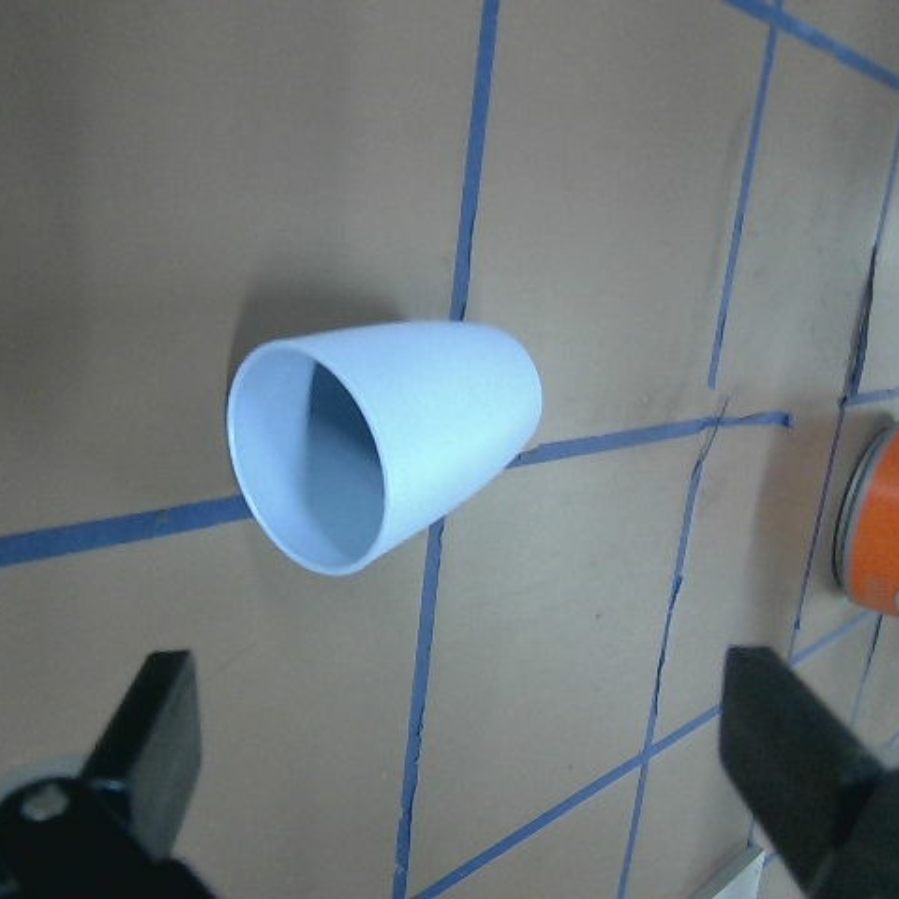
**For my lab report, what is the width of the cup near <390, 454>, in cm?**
7.1 centimeters

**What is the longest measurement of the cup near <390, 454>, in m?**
0.113 meters

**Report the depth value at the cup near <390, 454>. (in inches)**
10.3 inches

